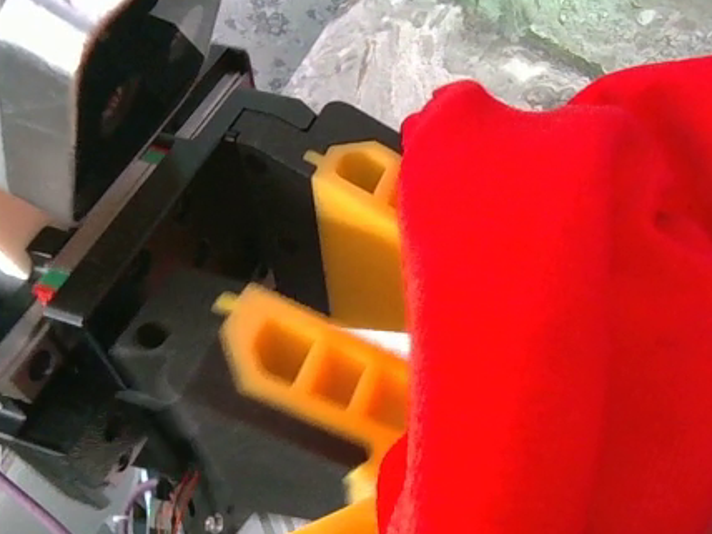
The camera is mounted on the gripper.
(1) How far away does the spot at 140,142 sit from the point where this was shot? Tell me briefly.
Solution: Around 5 in.
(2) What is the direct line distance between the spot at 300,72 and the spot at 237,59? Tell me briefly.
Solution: The distance is about 20 in.
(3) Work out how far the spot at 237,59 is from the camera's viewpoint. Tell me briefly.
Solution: Around 6 in.
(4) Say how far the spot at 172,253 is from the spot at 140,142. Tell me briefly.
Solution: Roughly 1 in in a straight line.
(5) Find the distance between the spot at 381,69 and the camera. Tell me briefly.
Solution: Its depth is about 21 in.
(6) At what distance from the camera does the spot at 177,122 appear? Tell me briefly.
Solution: 6 in from the camera.
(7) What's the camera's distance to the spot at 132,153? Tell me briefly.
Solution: I'd estimate 5 in.
